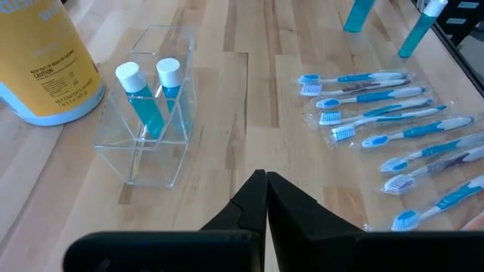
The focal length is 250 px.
Input: Horizontally in the camera view, the space between the white cap located at (169, 69) and the blue toothbrush located at (328, 103) lies on which side of the blue toothbrush located at (328, 103), right or left?
Output: left
Input: If the goal is to get the white cap located at (169, 69) farther from the photo's vertical midline, should I tap its right or left side?
Output: right
Input: If this photo were mirrored left to right, would the blue toothbrush located at (328, 103) end up on the left half?
Output: yes
